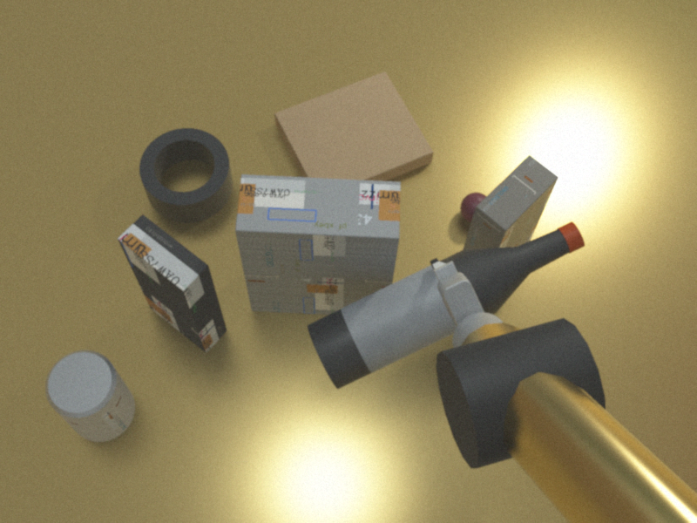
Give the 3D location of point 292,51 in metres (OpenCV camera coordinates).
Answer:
(-0.079, -0.295, 1.270)

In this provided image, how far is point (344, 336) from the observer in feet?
3.054

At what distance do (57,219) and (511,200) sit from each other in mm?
574

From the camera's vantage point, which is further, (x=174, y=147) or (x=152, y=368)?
(x=174, y=147)

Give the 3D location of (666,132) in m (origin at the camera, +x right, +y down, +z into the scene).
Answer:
(0.432, -0.176, 1.225)

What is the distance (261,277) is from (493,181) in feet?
1.179

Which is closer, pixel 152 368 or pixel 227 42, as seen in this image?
pixel 152 368

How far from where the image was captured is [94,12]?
129.3 cm

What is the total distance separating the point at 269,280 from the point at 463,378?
1.387ft

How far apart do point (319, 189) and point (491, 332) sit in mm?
291

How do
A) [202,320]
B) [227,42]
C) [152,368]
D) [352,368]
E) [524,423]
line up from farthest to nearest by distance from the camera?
[227,42], [152,368], [202,320], [352,368], [524,423]

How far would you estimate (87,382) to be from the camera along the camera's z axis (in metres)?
0.946

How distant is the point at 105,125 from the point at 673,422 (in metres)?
0.812

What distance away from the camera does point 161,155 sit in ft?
3.769

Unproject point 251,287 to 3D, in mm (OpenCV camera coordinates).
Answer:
(-111, 29, 1035)

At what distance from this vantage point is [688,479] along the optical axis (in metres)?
1.024

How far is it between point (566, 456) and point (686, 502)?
8.0cm

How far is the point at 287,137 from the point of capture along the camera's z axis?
3.865 feet

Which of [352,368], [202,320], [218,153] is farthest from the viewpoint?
[218,153]

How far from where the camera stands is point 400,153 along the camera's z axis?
117.1cm

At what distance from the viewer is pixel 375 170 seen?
1.159 meters

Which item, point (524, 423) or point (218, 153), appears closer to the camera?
point (524, 423)

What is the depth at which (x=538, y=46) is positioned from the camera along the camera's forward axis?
128.3 centimetres
